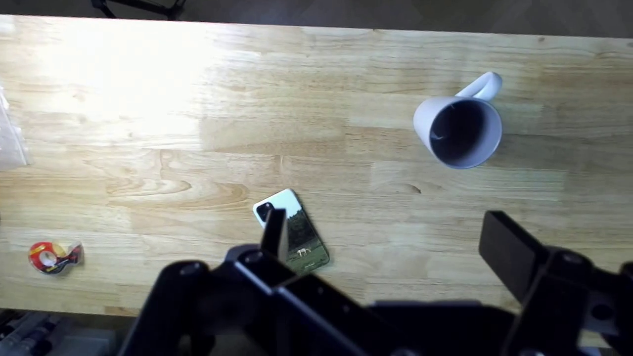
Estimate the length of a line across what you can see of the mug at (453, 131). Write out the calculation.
Physical size ≈ 8.6 cm
Endpoints: (425, 144), (497, 112)
Apparent size = √((497 - 425)² + (144 - 112)²) = 79 px
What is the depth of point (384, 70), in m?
0.525
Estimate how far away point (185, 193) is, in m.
0.599
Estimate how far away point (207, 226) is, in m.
0.615
